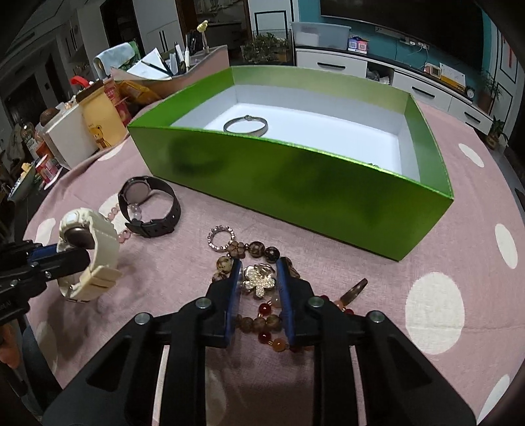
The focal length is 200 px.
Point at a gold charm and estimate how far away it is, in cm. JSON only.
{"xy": [258, 277], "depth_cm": 12.7}
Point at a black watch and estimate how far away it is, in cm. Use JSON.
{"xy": [137, 188], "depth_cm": 17.8}
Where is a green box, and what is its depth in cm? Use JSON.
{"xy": [381, 210], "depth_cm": 10.2}
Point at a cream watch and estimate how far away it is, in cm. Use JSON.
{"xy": [94, 229], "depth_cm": 8.9}
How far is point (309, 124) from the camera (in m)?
0.251
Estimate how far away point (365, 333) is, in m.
0.061
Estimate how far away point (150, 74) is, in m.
0.303
